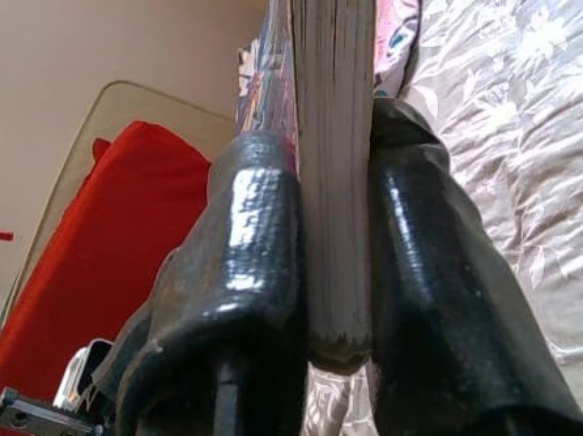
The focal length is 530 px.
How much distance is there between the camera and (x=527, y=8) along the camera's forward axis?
633mm

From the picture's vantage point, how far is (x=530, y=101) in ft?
1.884

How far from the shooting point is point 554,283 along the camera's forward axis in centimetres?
46.7

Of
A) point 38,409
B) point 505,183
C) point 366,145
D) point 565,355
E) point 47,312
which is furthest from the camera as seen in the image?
point 47,312

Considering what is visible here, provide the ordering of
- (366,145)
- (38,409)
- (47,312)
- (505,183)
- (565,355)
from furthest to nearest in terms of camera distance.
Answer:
1. (47,312)
2. (505,183)
3. (565,355)
4. (38,409)
5. (366,145)

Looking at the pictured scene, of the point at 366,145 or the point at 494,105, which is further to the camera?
the point at 494,105

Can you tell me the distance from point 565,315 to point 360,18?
460mm

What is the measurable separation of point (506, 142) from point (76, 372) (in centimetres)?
50.5

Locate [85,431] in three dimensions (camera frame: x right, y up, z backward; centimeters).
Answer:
(-8.3, -8.6, -21.7)

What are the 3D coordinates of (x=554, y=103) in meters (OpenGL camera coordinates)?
(0.281, 0.122, -0.537)

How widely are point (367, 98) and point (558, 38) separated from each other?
60.2 cm

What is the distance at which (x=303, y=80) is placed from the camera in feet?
0.222

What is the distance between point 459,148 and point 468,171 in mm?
48

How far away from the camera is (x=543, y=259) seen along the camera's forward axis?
0.488 meters

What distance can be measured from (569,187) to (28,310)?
38.30 inches

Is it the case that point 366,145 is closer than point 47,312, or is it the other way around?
point 366,145

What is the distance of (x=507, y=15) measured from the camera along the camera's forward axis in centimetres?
66.7

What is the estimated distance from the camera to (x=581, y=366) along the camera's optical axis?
16.55 inches

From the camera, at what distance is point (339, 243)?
73 mm

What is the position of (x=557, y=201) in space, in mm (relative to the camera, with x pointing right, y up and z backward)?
(258, 16, -492)

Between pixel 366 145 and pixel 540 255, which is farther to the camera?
pixel 540 255

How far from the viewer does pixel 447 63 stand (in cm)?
76.4

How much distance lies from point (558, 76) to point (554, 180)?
0.127m
